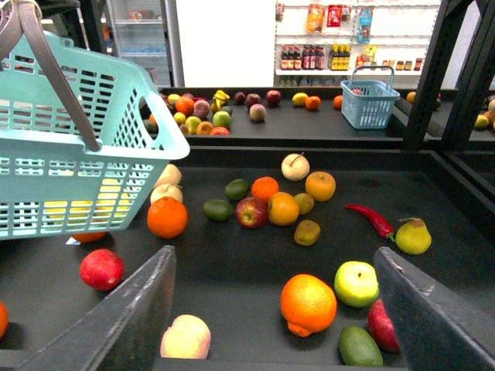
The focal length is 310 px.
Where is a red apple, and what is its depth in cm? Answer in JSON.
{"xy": [380, 325], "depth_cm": 49.3}
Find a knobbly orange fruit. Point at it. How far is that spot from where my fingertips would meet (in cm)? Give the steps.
Where the fingertips would meet: at (271, 258), depth: about 10.0 cm
Knobbly orange fruit: at (308, 301), depth: about 50.4 cm
Ahead = object depth - fingertip depth = 50.4 - 10.0 = 40.4 cm
Right of the fingertips: about 9.2 cm
Down from the fingertips: about 16.3 cm
Distance = sqrt(ahead^2 + right^2 + down^2) = sqrt(40.4^2 + 9.2^2 + 16.3^2) = 44.5 cm
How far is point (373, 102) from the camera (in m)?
1.36
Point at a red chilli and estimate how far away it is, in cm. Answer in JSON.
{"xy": [382, 226], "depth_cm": 75.5}
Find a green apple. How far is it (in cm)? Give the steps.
Position in the image: (356, 282)
Opposite edges: (356, 261), (356, 307)
Span in the image = 307 - 261 = 46 px
Physical span: about 8.3 cm
Depth = focal length * physical span / span in the image = 310 * 8.3 / 46 = 55.9 cm
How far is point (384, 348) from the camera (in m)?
0.49
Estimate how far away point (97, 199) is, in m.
0.41
